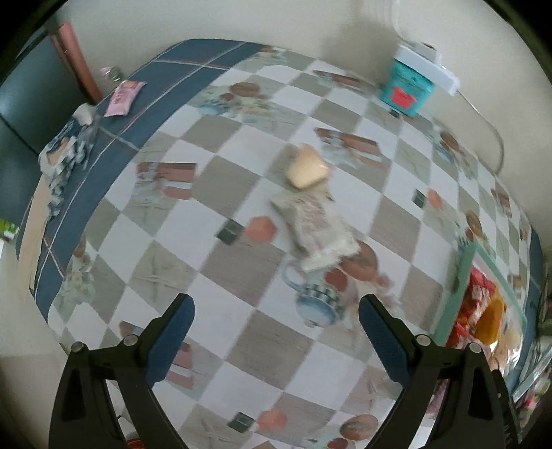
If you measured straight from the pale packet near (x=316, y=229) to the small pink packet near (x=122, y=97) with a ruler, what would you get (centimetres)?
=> Approximately 38.7 centimeters.
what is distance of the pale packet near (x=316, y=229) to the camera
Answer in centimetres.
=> Approximately 19.4 centimeters.
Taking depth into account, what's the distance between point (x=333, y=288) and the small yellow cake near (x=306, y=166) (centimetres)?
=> Approximately 12.2 centimeters.
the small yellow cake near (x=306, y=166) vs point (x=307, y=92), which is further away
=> Point (x=307, y=92).
